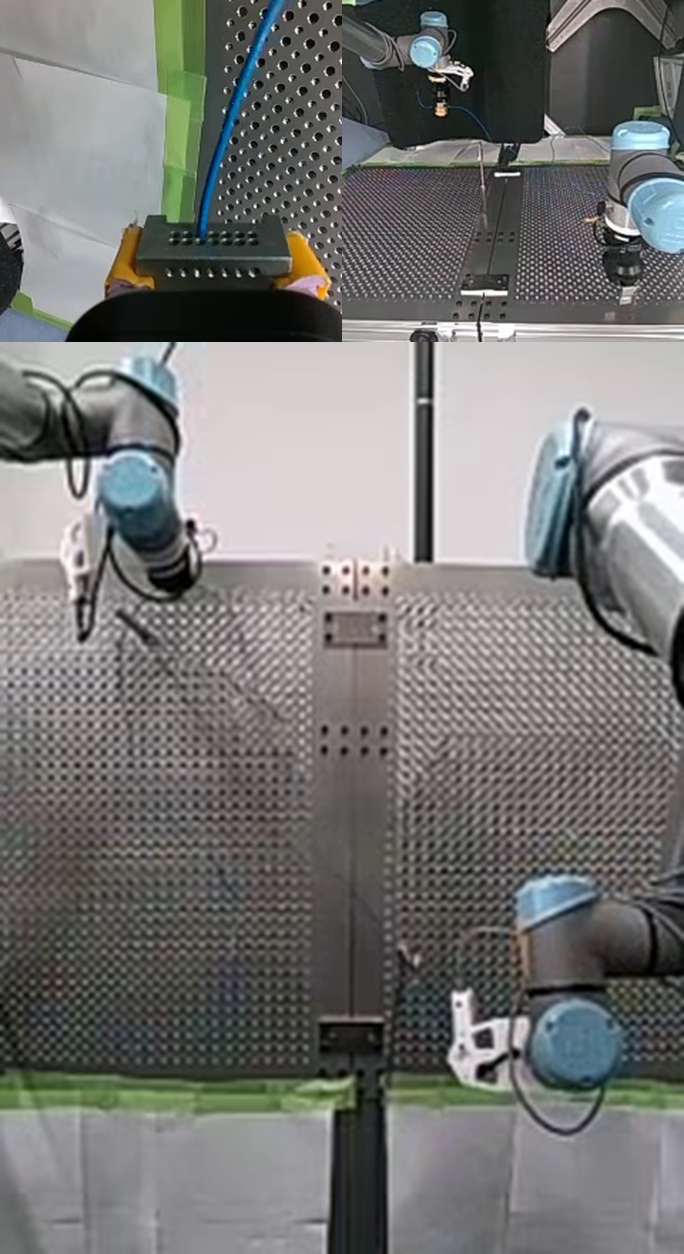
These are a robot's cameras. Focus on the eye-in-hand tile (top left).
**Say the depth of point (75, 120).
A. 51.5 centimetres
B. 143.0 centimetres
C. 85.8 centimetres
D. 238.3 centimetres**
A. 51.5 centimetres

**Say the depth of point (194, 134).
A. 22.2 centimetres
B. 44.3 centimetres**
B. 44.3 centimetres

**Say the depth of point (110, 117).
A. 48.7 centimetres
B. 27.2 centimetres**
A. 48.7 centimetres

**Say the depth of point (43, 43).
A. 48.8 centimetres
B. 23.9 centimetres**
A. 48.8 centimetres

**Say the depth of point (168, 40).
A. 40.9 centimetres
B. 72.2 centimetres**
A. 40.9 centimetres

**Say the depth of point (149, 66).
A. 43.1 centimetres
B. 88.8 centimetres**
A. 43.1 centimetres

